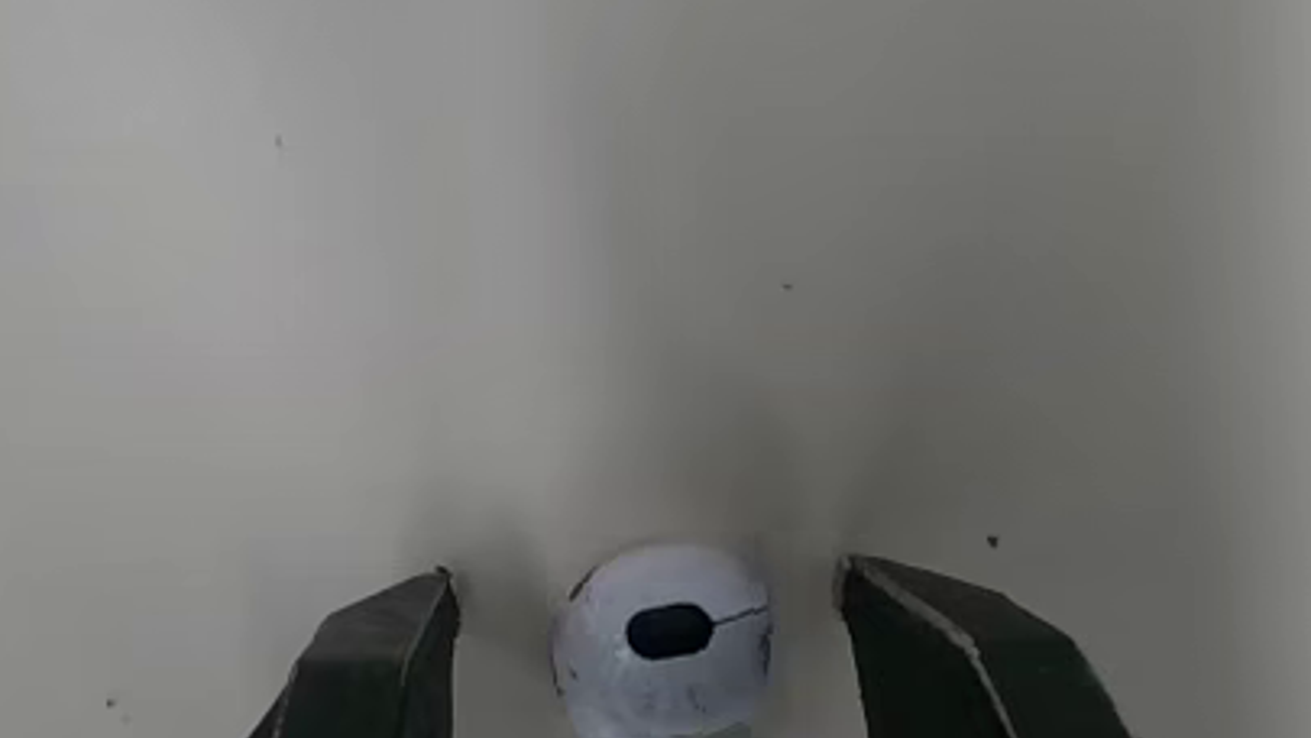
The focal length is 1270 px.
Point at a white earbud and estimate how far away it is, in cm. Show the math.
Pixel: (665, 626)
Edge pixels: (565, 699), (748, 718)
Size in the image = √((748 - 565)² + (718 - 699)²) = 184 px
True size ≈ 1.5 cm
Depth = focal length · true size / size in the image = 1270 · 1.5 / 184 = 10.4 cm
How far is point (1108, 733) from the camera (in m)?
0.069
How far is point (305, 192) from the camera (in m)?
0.093
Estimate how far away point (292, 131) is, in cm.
9.2
